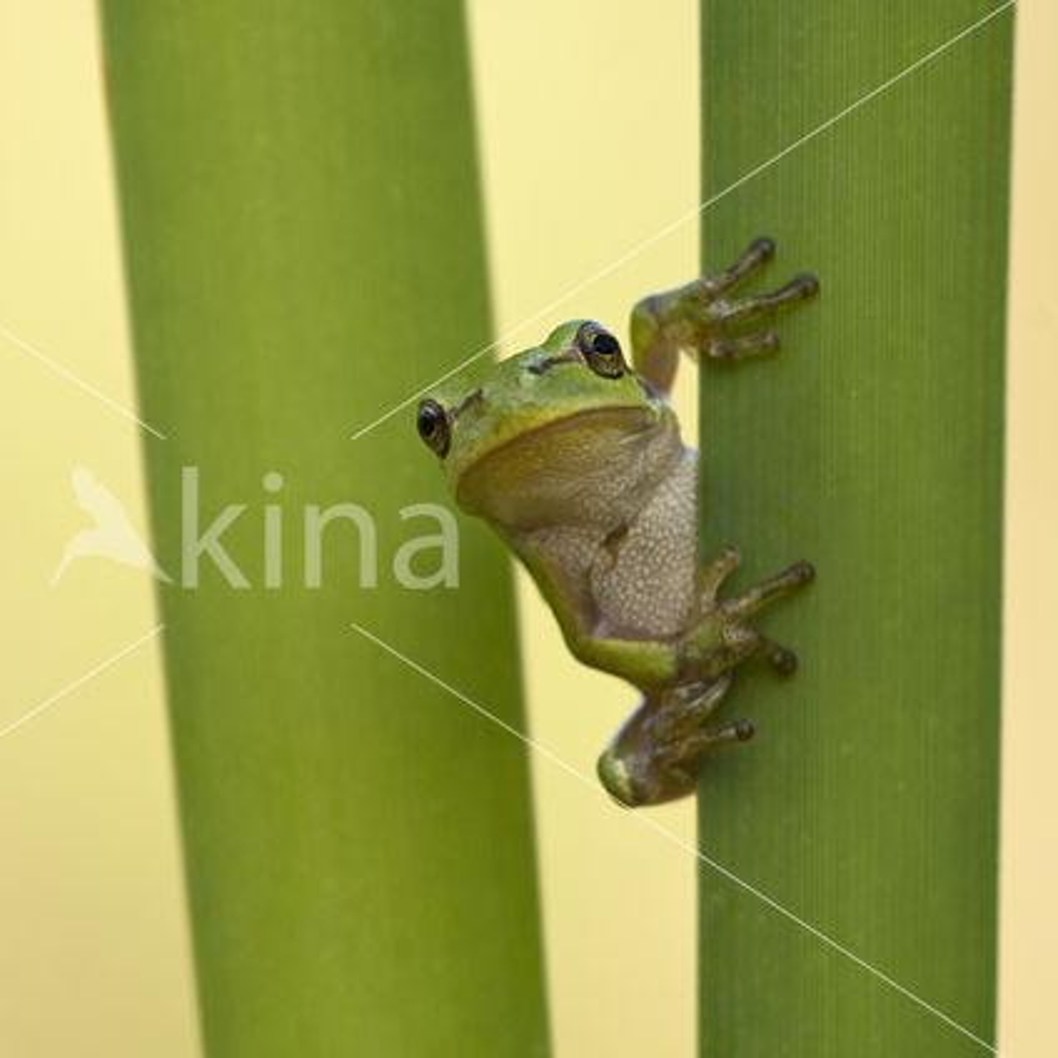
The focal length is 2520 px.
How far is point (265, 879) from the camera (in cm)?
11.8
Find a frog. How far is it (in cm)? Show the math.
Location: (625, 507)
Endpoints: (595, 323), (669, 797)
Size in pixels = sqrt((669 - 595)^2 + (797 - 323)^2) = 480 px
Real size: about 2.9 cm
Distance from the camera = focal length * real size / size in pixels = 2520 * 2.9 / 480 = 15.2 cm
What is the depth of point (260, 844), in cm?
11.9
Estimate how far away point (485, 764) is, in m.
0.120
